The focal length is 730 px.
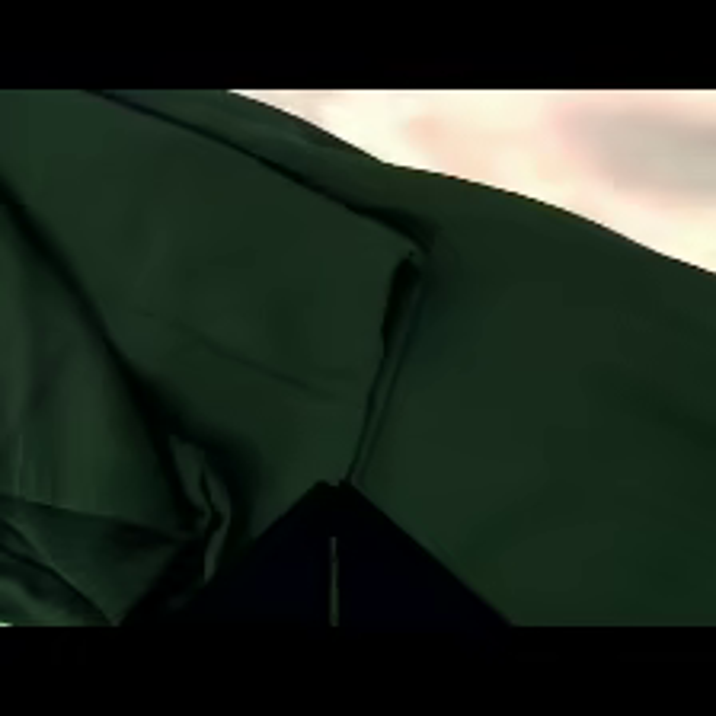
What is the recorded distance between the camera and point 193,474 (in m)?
0.36

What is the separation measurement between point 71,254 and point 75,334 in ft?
0.13

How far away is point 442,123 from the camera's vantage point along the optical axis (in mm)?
304

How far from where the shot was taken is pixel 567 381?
1.004 ft

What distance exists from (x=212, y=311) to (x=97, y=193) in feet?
0.27

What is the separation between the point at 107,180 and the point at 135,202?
18mm

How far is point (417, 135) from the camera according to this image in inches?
12.15

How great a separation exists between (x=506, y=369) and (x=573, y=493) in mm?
61

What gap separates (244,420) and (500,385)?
0.12 m

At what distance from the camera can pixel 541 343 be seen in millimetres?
307

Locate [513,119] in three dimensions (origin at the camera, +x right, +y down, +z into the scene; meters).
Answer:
(0.082, -0.112, 0.296)

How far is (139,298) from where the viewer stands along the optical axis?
36.1 cm

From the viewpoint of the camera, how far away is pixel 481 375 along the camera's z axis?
319 millimetres

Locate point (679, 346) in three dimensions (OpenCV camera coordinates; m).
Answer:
(0.145, -0.020, 0.290)

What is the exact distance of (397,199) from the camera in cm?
31.5

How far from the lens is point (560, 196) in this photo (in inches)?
11.68

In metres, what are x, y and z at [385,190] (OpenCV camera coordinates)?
(0.032, -0.090, 0.316)

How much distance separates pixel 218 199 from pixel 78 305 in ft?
0.31
